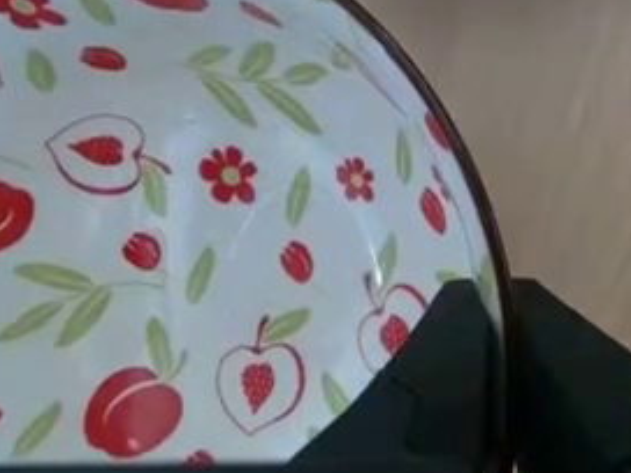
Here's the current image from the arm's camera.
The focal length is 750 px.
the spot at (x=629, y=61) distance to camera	28.1 centimetres
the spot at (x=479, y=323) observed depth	8.8 centimetres
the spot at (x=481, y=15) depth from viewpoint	31.0 centimetres
